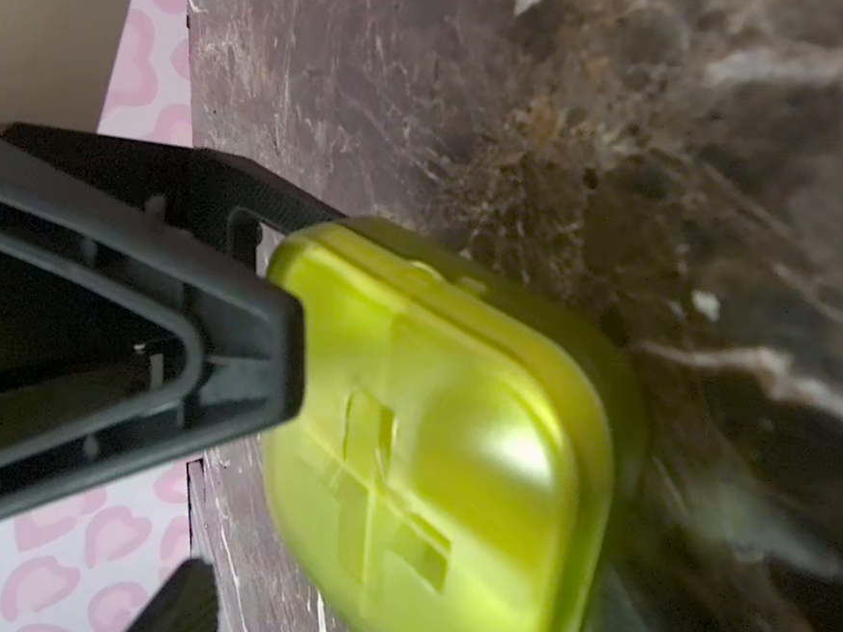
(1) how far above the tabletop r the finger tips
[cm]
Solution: 3.2 centimetres
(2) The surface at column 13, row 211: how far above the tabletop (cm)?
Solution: 7.9 centimetres
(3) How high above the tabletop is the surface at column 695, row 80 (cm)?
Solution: 0.0 centimetres
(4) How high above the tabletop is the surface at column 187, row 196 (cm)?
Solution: 4.7 centimetres
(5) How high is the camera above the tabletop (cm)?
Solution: 7.0 centimetres
